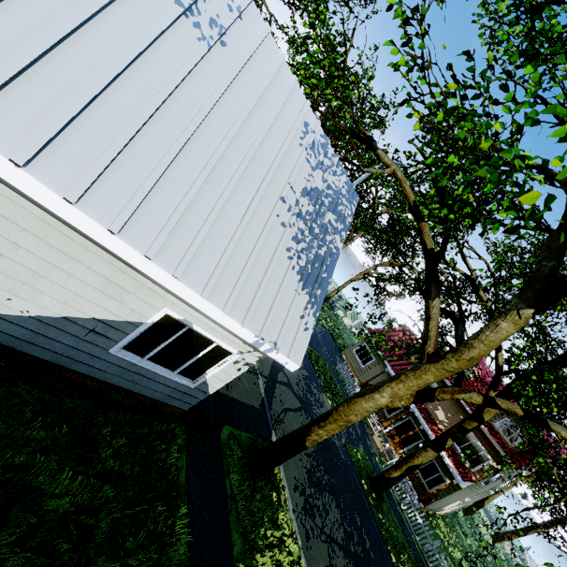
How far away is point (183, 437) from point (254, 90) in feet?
23.5

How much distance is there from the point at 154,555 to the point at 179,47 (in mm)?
7714

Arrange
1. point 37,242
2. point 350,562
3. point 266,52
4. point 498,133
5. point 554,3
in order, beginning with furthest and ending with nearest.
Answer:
1. point 350,562
2. point 266,52
3. point 498,133
4. point 37,242
5. point 554,3

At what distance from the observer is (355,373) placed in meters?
27.2

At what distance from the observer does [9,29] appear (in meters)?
2.80

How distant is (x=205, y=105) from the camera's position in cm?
437

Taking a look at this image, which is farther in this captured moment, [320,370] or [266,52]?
[320,370]

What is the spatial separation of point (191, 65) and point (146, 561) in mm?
7545

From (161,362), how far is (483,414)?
15.4 metres

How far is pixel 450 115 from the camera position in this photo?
390 centimetres

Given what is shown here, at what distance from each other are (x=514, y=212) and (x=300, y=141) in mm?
4384

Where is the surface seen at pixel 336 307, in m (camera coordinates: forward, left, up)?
(42.75, -7.55, -3.40)

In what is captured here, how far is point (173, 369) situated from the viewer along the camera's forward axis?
603 cm

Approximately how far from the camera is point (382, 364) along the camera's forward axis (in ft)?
86.0

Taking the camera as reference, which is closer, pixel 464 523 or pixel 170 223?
pixel 170 223

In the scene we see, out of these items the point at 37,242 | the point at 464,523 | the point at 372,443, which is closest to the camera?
the point at 37,242

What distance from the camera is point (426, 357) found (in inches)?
270

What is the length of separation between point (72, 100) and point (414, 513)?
21371mm

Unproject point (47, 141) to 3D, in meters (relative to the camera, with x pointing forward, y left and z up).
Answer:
(3.00, 2.37, 1.42)

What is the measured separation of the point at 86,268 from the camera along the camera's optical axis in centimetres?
418

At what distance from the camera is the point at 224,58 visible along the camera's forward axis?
4.68 metres

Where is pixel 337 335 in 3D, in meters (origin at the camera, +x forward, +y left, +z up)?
(31.58, -5.67, -5.47)
